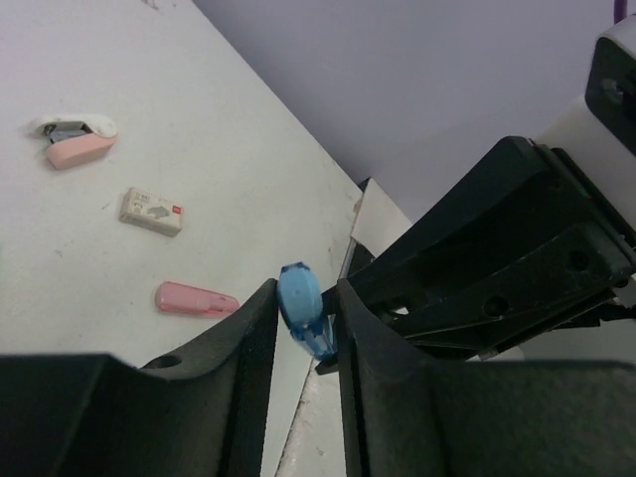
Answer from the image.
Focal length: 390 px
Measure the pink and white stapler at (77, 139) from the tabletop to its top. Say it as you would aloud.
three centimetres
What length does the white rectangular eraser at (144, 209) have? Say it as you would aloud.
five centimetres
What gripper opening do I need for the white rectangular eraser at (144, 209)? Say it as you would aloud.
three centimetres
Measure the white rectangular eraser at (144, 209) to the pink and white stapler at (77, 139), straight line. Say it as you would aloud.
eight centimetres
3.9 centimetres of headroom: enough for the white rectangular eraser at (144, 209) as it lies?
yes
